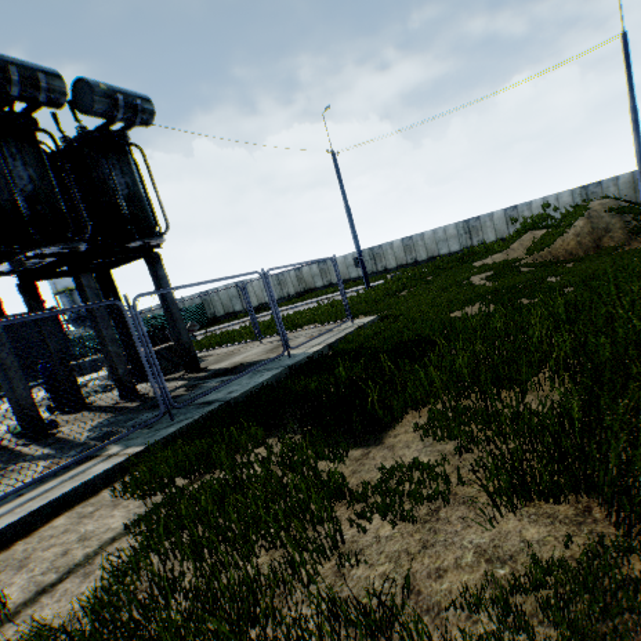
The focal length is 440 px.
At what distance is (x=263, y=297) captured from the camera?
48.6 metres

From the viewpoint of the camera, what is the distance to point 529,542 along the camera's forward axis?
2434mm

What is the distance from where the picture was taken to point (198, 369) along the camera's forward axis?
1309 centimetres

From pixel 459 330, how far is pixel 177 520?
588cm

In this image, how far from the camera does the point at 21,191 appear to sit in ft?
34.5

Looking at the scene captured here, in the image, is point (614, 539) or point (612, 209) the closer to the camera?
point (614, 539)

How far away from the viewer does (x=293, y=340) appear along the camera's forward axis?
14.1 m

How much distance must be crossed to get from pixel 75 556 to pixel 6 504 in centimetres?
229

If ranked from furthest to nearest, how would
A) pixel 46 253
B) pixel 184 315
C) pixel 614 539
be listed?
pixel 184 315 → pixel 46 253 → pixel 614 539

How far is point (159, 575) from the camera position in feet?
10.1

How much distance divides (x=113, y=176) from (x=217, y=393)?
670cm

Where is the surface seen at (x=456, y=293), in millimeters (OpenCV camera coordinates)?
(3938, -726, 12440)

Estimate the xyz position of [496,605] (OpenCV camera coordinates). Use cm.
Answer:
(86, 139, 195)

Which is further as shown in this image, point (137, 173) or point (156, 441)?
point (137, 173)

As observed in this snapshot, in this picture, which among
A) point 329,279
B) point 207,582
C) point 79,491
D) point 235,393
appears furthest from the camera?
point 329,279

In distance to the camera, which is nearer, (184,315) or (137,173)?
(137,173)

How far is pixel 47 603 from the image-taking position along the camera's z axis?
3.49 m

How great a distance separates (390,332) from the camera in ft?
33.0

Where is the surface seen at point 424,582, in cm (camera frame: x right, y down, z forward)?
(61, 153, 240)

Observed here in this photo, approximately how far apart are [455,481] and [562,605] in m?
1.47

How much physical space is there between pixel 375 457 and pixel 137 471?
3335 mm

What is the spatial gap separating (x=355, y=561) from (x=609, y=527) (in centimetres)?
156

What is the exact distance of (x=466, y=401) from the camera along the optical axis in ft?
16.5
